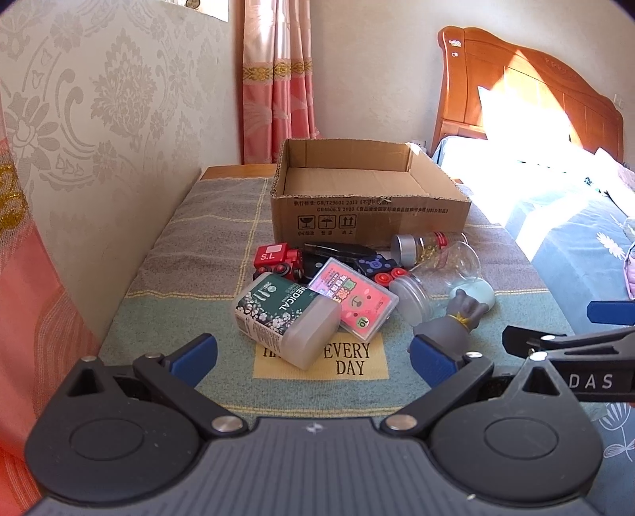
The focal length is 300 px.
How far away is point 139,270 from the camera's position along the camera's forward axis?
0.335 metres

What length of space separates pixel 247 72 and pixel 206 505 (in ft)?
3.327

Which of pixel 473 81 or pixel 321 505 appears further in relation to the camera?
pixel 473 81

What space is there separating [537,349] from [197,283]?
1.075ft

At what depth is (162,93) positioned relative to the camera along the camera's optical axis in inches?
13.95

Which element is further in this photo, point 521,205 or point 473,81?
point 473,81

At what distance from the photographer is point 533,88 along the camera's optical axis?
108.4 cm

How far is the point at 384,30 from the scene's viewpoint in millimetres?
1101

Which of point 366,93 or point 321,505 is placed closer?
point 321,505

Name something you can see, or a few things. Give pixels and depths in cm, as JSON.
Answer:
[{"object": "red toy train", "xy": [278, 260], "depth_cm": 31.1}, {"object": "open cardboard box", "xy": [369, 206], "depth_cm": 33.4}, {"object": "pink card case", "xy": [353, 304], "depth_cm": 28.6}, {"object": "blanket-covered bench", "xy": [199, 254], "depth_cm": 35.6}, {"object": "green MEDICAL container", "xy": [286, 318], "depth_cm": 24.1}]

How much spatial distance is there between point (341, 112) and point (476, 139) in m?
0.717

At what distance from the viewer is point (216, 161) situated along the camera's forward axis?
0.695m

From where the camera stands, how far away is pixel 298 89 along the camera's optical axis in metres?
0.981

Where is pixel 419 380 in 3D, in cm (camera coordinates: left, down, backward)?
(-9.6, 10.2, -24.1)

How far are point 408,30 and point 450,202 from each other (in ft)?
4.559

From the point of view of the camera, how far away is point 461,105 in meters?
1.181

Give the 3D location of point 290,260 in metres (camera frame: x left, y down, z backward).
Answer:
(0.023, -0.006, -0.311)

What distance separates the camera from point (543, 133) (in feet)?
3.721
